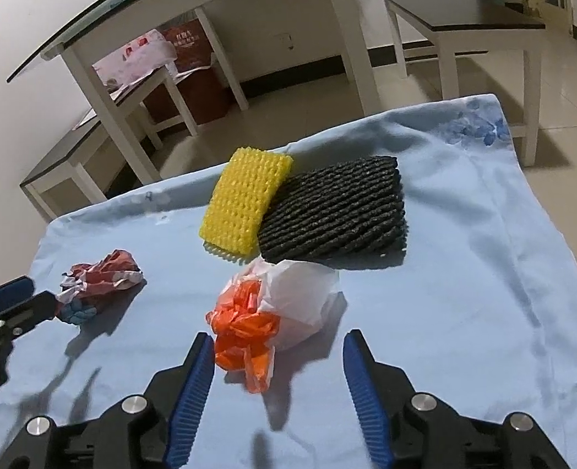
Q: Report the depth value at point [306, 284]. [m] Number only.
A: 0.160
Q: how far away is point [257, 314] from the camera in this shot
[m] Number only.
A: 0.151
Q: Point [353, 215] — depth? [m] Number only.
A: 0.203
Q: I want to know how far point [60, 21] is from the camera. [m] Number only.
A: 1.108
